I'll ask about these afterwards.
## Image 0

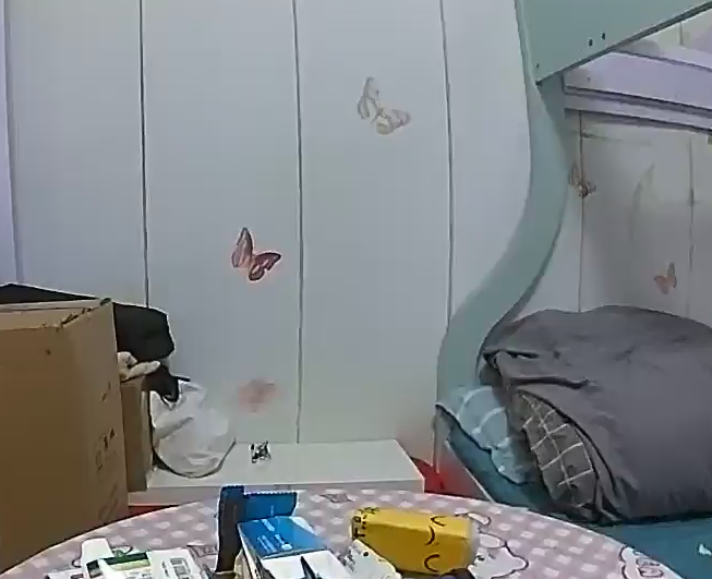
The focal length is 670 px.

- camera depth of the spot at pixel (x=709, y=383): 1.24 metres
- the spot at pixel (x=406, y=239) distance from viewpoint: 1.76 metres
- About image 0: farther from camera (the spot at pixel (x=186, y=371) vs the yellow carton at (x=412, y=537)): The spot at pixel (x=186, y=371)
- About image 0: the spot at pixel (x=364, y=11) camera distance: 1.69 metres
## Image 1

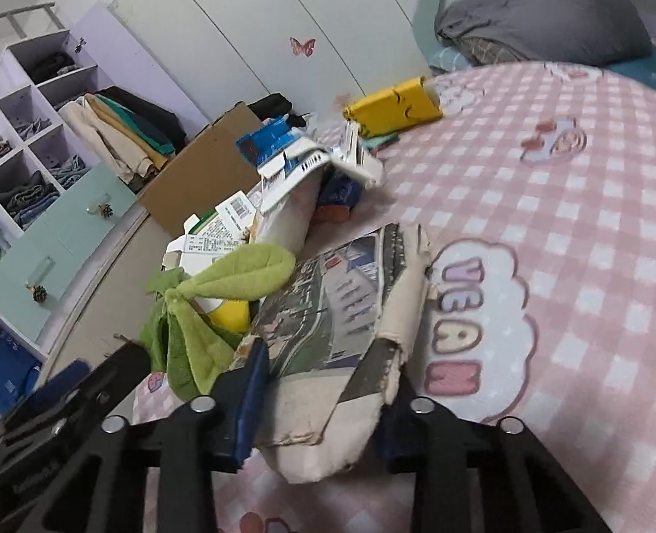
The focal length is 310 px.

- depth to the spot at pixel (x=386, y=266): 0.13 metres
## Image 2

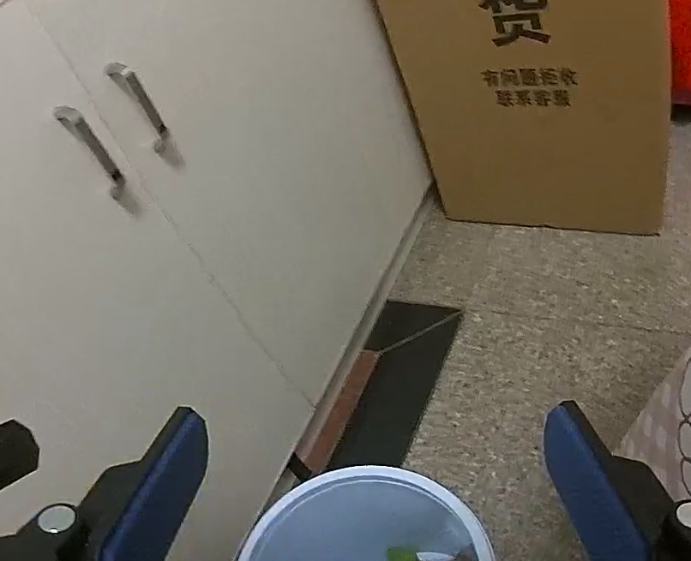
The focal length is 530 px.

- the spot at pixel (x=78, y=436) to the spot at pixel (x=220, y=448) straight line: 0.21 metres
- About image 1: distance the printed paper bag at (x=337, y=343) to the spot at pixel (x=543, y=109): 0.24 metres
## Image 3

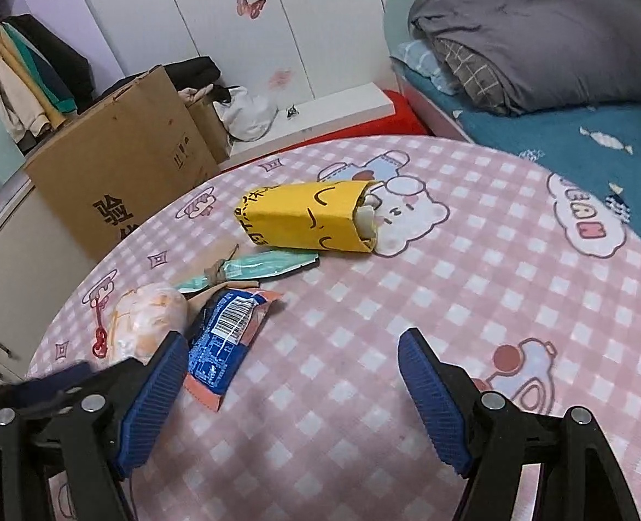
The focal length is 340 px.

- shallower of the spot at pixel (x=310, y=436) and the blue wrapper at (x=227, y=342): The spot at pixel (x=310, y=436)
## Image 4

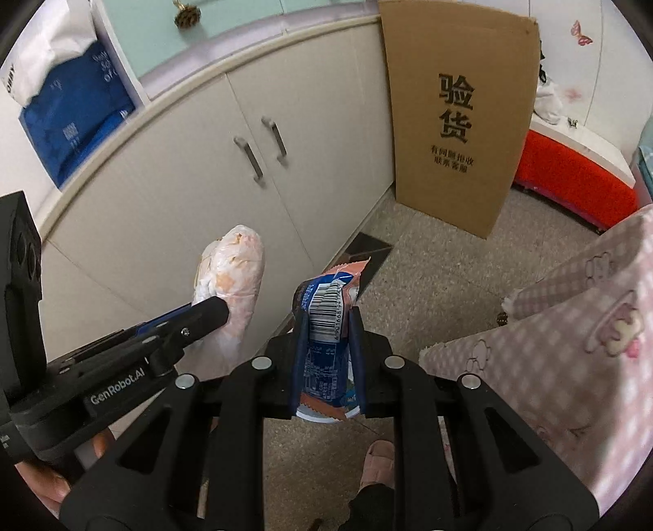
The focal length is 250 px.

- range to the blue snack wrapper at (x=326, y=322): 0.11 metres
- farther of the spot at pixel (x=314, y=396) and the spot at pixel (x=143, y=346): The spot at pixel (x=314, y=396)
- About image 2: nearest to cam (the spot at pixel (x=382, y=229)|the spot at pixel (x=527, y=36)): The spot at pixel (x=527, y=36)
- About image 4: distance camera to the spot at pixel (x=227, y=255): 0.15 metres
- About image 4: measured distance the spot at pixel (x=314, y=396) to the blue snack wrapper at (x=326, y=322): 0.04 metres
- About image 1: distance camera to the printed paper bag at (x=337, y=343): 0.11 metres
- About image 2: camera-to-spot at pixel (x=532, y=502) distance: 0.64 metres
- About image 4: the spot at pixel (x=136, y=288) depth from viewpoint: 0.34 metres
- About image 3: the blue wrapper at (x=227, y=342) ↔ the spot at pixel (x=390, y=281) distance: 0.11 metres
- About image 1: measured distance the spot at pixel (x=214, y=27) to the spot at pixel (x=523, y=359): 1.66 metres
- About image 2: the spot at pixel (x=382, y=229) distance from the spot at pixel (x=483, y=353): 0.27 metres
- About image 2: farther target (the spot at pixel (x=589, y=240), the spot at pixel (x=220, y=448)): The spot at pixel (x=589, y=240)
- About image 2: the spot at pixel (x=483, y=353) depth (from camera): 0.83 metres
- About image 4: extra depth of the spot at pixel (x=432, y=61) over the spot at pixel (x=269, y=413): 0.43 metres
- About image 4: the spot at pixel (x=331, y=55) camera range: 0.46 metres
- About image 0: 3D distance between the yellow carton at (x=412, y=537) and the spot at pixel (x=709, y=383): 1.04 metres
